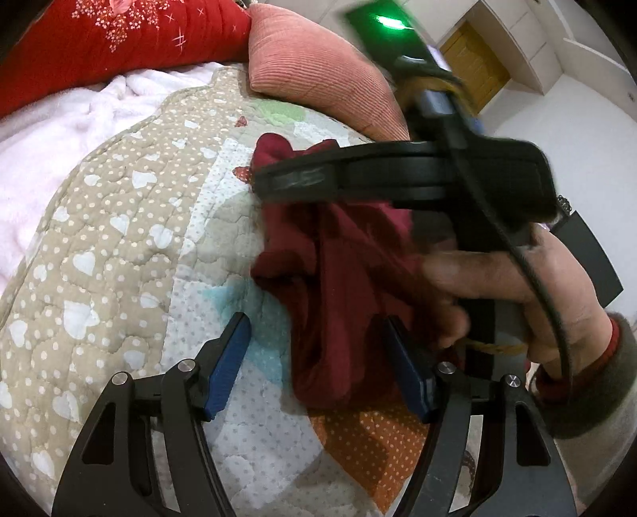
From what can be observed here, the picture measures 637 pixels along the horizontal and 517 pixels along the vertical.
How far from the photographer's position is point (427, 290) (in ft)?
0.377

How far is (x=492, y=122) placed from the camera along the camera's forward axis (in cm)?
213.4

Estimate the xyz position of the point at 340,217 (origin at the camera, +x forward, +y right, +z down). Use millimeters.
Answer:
(147, 16, -27)

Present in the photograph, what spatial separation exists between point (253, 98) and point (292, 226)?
0.269 metres

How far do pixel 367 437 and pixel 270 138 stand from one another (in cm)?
23.3

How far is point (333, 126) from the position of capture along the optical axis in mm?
372

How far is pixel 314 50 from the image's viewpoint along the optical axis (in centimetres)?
29.3

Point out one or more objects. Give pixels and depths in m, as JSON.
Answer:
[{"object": "patchwork quilt", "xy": [131, 247], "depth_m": 0.100}, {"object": "crumpled maroon garment", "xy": [346, 286], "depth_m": 0.125}]

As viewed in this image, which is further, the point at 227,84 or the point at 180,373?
the point at 227,84

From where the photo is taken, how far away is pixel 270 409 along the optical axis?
3.72 inches

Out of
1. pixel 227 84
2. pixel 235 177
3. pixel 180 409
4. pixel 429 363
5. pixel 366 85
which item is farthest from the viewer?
pixel 366 85

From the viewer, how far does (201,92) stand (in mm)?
237

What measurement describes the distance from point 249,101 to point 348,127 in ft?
0.703

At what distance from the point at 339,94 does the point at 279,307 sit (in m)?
0.392

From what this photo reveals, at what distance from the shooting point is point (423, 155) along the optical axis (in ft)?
0.213

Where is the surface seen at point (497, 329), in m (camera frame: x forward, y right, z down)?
(0.090, 0.087, 0.033)

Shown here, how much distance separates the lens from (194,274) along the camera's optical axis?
0.116 meters

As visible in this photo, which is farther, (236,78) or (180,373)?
(236,78)
